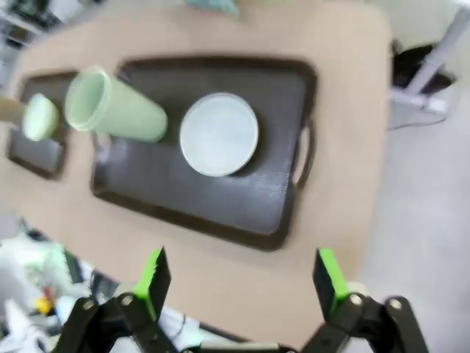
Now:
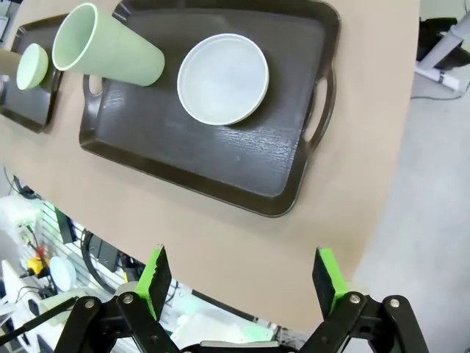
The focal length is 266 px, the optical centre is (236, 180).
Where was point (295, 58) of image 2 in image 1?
[280, 111]
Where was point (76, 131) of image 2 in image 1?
[86, 180]
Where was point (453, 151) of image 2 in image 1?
[443, 173]
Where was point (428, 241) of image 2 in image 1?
[426, 262]
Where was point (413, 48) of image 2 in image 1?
[383, 90]
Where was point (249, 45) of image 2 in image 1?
[240, 104]
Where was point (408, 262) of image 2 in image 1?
[409, 285]
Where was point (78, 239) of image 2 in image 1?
[87, 279]
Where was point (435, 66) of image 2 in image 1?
[419, 92]
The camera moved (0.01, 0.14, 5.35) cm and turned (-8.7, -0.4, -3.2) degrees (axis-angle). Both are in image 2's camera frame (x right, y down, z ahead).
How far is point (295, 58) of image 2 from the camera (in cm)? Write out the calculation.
Match in image 1: (280, 111)
Lens distortion: too large to triangulate
Estimated depth ≈ 32.1 cm
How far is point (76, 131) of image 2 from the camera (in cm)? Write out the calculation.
Match in image 1: (86, 180)
Lens distortion: too large to triangulate
Estimated depth ≈ 46.4 cm
